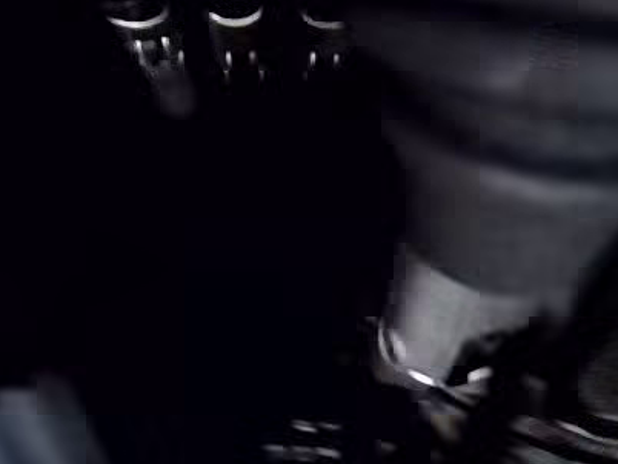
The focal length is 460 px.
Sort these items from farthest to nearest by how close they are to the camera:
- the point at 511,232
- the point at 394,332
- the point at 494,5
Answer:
the point at 394,332, the point at 511,232, the point at 494,5

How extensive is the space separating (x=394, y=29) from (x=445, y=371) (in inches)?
3.75

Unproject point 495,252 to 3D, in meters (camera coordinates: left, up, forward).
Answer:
(-0.041, -0.004, 0.104)

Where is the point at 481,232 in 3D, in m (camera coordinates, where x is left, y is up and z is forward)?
(-0.037, 0.000, 0.101)

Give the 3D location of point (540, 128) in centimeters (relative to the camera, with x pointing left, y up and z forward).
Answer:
(-4.0, 1.8, 8.1)

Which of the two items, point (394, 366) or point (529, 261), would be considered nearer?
point (529, 261)

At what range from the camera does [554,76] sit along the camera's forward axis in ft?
0.249

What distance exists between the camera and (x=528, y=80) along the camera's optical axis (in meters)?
0.076

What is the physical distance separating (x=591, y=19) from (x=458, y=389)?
9.8 centimetres

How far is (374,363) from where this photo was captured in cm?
15.9

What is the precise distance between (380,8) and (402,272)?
6.7 cm

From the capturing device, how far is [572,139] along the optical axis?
0.082 metres

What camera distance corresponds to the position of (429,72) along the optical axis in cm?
8.1

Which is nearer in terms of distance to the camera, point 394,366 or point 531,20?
point 531,20

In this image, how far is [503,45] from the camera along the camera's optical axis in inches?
2.89

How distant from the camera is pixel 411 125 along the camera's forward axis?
90mm

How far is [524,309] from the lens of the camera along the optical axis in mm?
114

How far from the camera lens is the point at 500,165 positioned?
0.286 feet

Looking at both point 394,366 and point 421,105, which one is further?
point 394,366

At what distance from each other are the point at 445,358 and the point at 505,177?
6.3cm

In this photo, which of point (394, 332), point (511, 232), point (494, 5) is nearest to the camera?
point (494, 5)

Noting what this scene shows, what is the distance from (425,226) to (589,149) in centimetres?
3.5
